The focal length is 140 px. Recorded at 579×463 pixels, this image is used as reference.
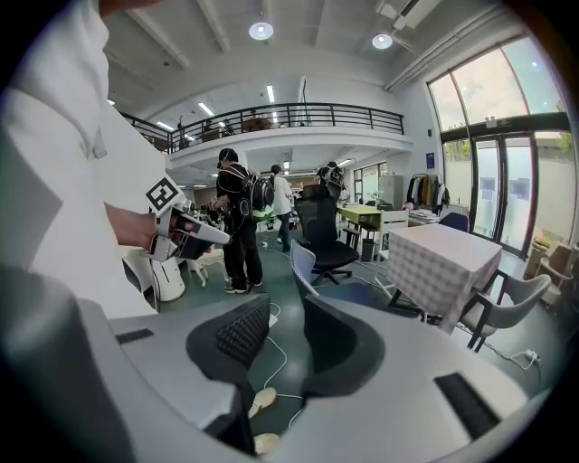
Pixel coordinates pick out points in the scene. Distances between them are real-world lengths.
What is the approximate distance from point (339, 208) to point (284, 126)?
2.99 m

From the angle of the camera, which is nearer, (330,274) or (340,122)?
(330,274)

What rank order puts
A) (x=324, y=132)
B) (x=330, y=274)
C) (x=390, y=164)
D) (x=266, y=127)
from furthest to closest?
1. (x=390, y=164)
2. (x=266, y=127)
3. (x=324, y=132)
4. (x=330, y=274)

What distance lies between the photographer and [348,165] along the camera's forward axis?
5.17 m

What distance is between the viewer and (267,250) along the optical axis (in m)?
2.77

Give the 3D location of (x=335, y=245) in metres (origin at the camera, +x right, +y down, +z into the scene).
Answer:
(0.545, 0.183, 1.544)

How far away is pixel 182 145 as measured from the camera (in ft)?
11.42

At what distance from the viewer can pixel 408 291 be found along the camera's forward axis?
705 millimetres

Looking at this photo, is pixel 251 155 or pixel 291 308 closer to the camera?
pixel 291 308

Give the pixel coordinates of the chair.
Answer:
(306, 263)

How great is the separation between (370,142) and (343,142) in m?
0.88

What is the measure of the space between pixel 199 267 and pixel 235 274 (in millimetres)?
777

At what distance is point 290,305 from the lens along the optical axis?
1.30 m

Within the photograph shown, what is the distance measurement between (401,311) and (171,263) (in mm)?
2718

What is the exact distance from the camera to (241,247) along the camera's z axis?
4.547 ft

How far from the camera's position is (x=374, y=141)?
3.19m

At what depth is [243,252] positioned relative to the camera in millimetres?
1435

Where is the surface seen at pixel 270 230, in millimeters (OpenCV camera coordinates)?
(-558, 10, 4355)
